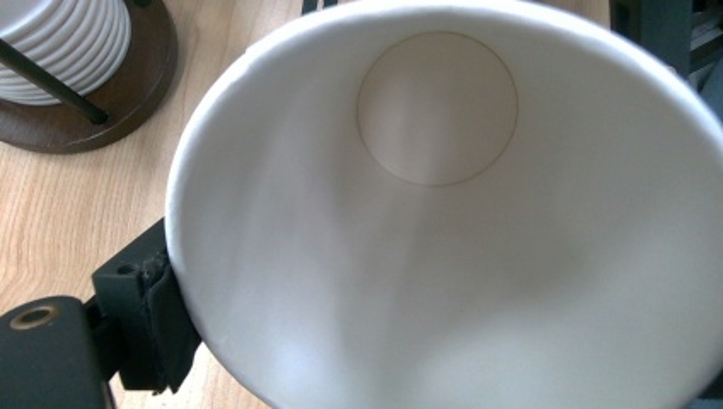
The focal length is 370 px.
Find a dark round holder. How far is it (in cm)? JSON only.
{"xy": [48, 130], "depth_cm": 17.1}
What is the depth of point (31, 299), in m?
0.167
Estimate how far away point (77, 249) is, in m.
0.173
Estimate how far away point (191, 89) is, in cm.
19.2
